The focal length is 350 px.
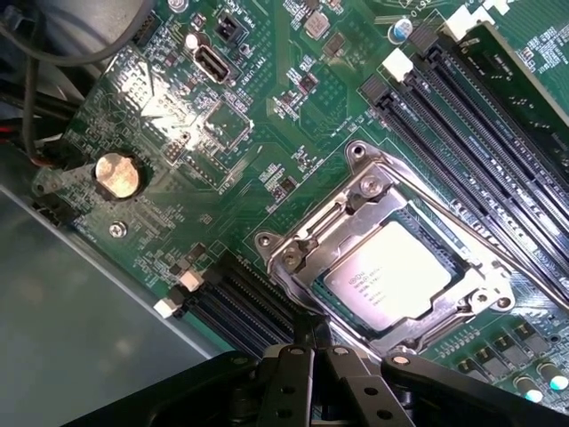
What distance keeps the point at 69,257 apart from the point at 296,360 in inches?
4.95

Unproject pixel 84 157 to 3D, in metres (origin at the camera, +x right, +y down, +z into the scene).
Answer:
(-0.089, -0.027, 0.155)

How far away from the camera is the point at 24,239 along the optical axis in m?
0.16

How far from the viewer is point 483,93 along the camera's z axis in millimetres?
126

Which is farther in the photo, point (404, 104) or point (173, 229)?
point (173, 229)

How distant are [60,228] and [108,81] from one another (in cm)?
7.2

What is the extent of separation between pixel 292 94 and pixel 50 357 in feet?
0.62

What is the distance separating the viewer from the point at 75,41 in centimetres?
15.3

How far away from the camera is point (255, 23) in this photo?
130 millimetres

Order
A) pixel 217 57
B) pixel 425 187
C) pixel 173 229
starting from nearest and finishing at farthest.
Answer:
pixel 217 57
pixel 425 187
pixel 173 229

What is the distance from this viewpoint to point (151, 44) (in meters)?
0.14

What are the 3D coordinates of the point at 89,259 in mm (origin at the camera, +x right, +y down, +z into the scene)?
(-93, 20, 167)

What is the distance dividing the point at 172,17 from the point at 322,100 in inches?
2.56

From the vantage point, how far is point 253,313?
0.17 meters

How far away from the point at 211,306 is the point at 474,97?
0.14 metres

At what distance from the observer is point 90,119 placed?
0.493 feet

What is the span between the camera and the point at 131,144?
0.498ft

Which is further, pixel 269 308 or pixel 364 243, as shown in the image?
pixel 269 308

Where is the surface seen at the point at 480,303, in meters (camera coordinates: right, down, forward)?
(0.085, 0.037, 0.151)

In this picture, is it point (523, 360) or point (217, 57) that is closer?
point (217, 57)

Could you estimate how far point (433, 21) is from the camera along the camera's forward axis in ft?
0.40

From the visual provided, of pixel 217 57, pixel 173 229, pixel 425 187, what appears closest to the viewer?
pixel 217 57
